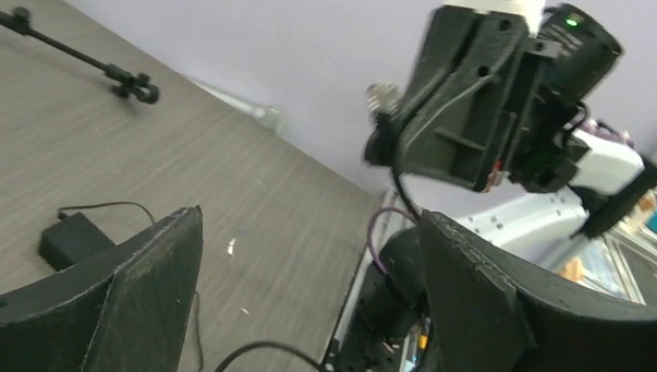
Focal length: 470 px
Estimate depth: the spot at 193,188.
The depth is 610 millimetres.

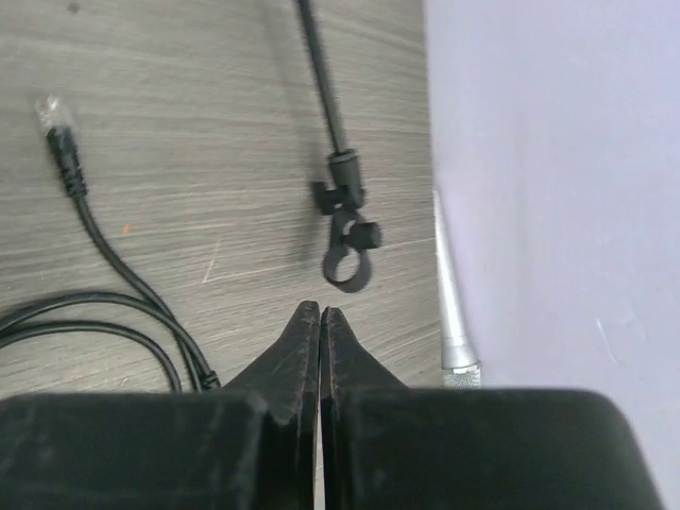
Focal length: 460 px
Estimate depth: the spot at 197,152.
The depth is 272 millimetres.

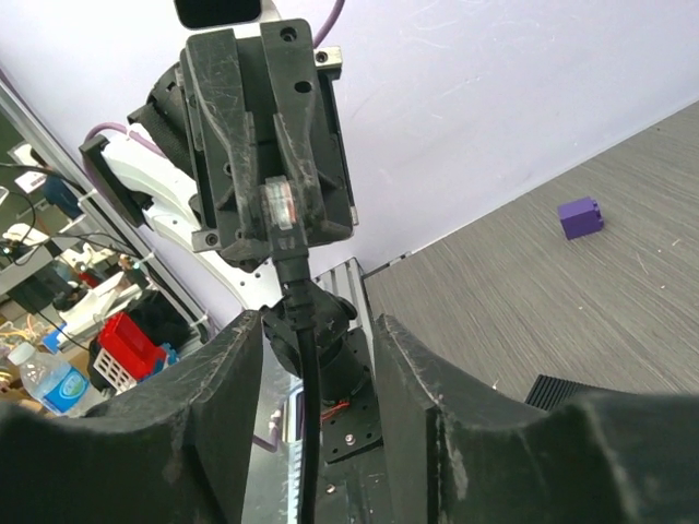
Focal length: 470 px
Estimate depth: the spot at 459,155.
The depth is 768 millimetres.

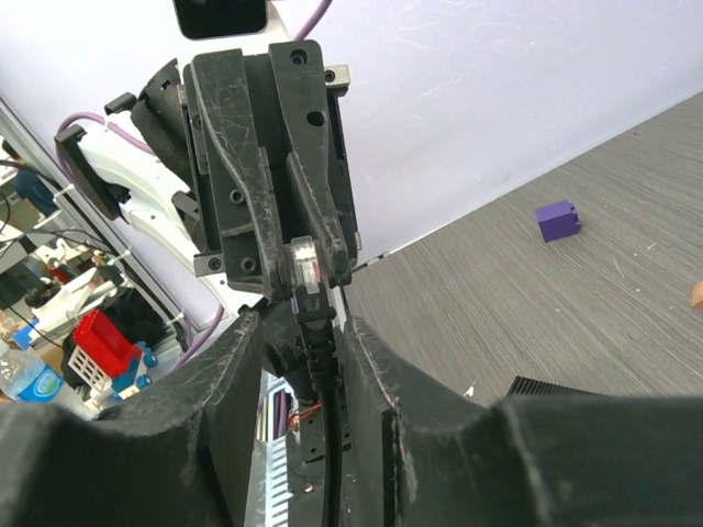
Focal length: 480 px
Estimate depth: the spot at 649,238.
The depth is 528 millimetres.

